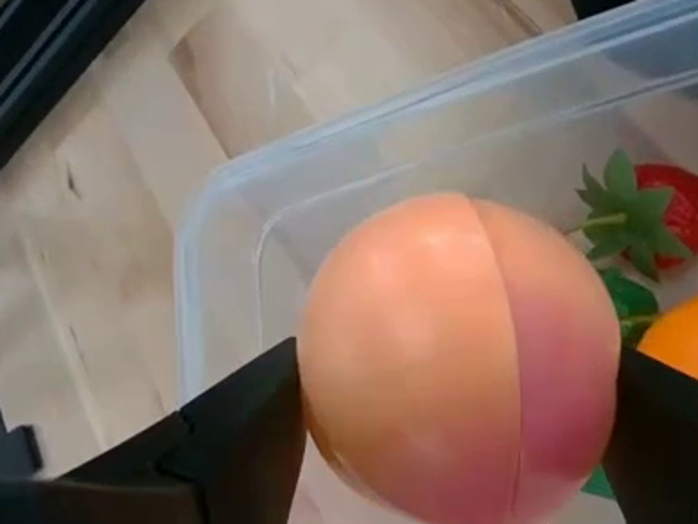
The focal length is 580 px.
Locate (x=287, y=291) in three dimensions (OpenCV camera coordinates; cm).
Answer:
(-1.7, 0.8, 16.5)

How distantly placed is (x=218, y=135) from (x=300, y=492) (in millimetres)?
164

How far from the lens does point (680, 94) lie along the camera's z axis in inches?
7.08

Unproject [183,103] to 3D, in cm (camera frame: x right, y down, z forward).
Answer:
(-8.1, -7.9, 29.6)

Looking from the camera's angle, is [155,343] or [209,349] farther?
[155,343]

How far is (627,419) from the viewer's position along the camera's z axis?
0.281 ft

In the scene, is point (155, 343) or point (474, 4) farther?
point (155, 343)

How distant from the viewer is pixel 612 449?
0.296ft

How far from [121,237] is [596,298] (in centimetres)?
26.6

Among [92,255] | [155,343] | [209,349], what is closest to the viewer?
[209,349]

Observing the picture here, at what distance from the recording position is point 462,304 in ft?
0.258

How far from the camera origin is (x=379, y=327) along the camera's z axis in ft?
0.266

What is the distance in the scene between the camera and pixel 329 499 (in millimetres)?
225

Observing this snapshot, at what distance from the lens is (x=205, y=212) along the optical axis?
6.36 inches

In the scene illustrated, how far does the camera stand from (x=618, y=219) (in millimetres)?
176

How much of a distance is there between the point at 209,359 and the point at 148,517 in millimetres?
105

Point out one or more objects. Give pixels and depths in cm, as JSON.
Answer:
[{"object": "peach", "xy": [458, 365], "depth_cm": 7.7}]

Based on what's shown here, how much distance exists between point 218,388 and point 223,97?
22.6cm
